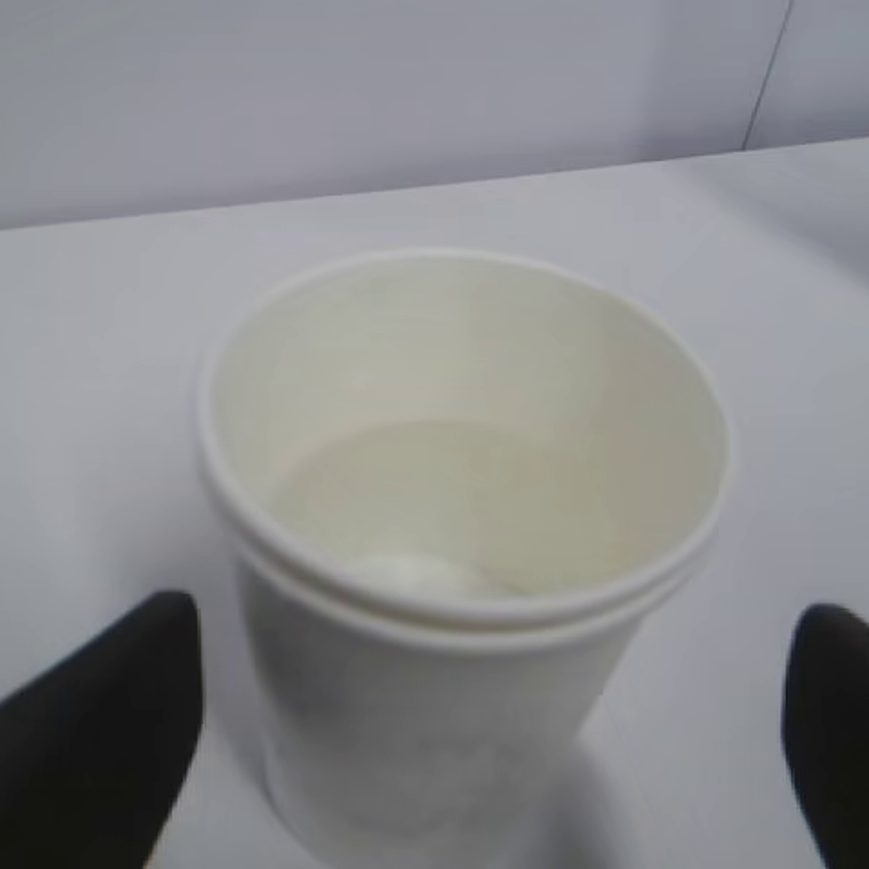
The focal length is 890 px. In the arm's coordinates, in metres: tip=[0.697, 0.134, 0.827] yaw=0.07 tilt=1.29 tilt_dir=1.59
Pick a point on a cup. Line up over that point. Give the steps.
Cup: at (469, 457)
Where the gripper would land: (444, 833)
Gap right in the image ≈ -0.005 m (measured parallel to the ground, though from here the point appears right of the landing spot)
Gap up in the image ≈ 0.046 m
Image right, in the arm's axes = (cos(yaw), sin(yaw)) = (cos(0.07), sin(0.07)) = (0.998, 0.070)
Image up, in the arm's axes = (-sin(yaw), cos(yaw)) = (-0.070, 0.998)
Move = gap right × image right + gap up × image up = -0.005 × (0.998, 0.070) + 0.046 × (-0.070, 0.998) = (-0.008, 0.046) m
New position = tip + move = (0.697, 0.134) + (-0.008, 0.046) = (0.689, 0.180) m
Length of the move = √((-0.008)² + 0.046²) = 0.047 m
Lined up before moving (within 0.02 m)? 0.047 ≥ 0.02, so no
